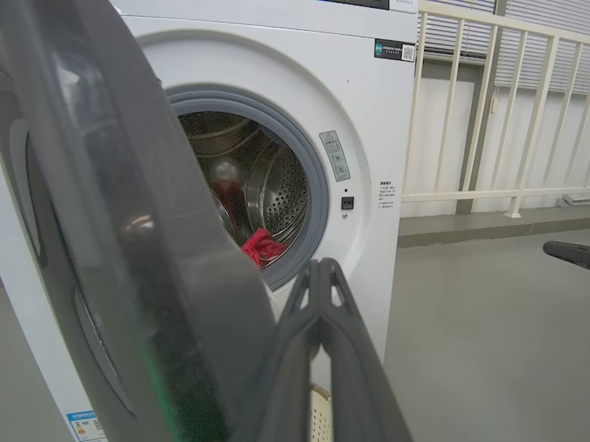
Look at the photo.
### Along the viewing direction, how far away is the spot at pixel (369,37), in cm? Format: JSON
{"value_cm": 38.7}

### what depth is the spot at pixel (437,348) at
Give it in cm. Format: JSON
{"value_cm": 75.8}

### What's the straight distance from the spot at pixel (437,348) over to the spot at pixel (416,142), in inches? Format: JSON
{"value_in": 33.5}

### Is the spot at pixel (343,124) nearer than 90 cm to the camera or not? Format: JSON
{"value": true}

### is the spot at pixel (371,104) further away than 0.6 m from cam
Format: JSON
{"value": false}

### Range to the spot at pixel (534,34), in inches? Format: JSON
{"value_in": 41.4}

